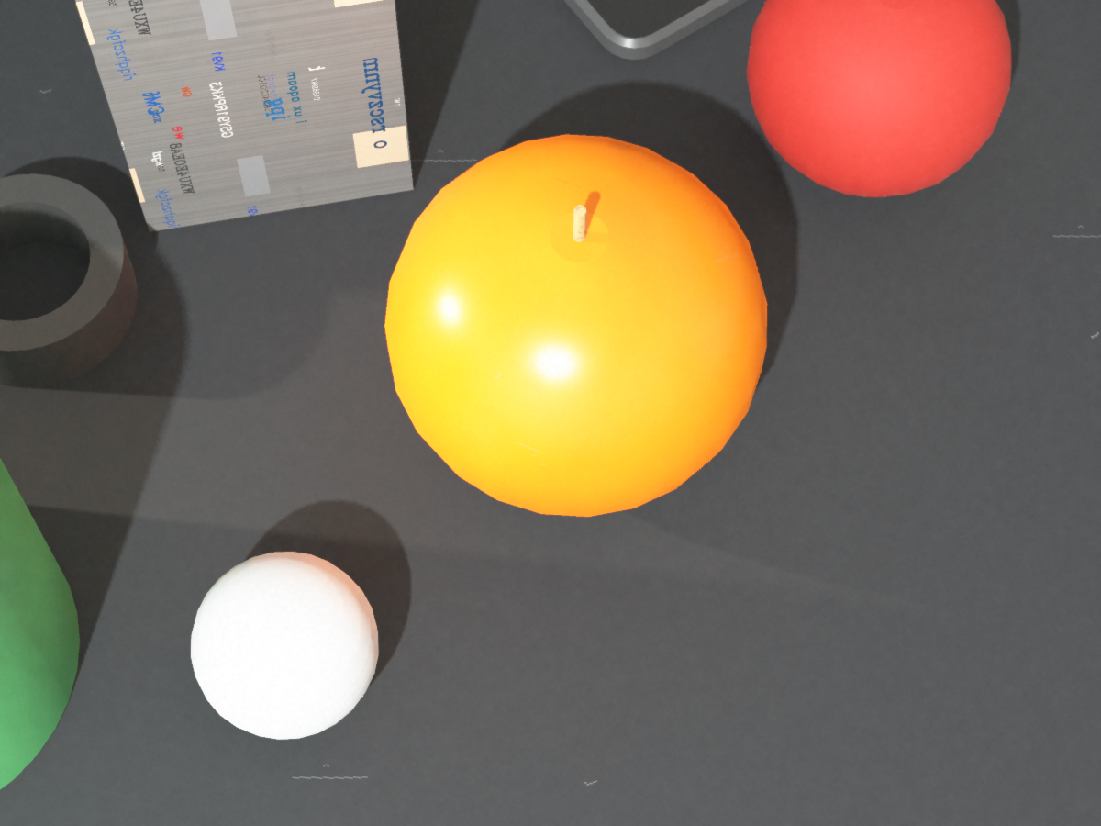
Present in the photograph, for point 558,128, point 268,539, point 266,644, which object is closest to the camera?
point 266,644

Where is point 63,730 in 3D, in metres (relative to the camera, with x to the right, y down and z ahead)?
(-0.107, 0.070, 0.469)

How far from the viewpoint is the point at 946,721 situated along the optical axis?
0.47m

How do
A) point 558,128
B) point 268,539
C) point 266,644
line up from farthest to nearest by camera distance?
point 558,128
point 268,539
point 266,644

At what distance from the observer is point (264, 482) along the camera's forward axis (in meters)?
0.49

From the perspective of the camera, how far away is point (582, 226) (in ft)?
1.41

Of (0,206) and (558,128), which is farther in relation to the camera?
(558,128)

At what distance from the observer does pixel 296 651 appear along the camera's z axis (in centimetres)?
43.7

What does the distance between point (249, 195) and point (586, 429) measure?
0.419 ft

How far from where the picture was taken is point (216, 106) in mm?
482

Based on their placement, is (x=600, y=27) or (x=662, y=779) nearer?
(x=662, y=779)

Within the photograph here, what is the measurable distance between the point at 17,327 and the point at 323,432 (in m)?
0.07

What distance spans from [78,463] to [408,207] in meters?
0.10

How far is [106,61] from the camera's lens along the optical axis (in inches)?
18.10

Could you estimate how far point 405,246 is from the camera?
0.46 meters

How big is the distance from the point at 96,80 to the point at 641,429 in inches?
7.57

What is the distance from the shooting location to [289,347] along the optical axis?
510 millimetres

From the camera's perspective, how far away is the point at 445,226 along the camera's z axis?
1.467 ft

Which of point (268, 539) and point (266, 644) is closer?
point (266, 644)

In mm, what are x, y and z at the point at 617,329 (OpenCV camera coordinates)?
(14, -17, 430)

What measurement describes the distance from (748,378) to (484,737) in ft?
0.32

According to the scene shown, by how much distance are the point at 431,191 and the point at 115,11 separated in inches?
4.26

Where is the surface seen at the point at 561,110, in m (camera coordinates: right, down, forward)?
(0.003, -0.076, 0.540)
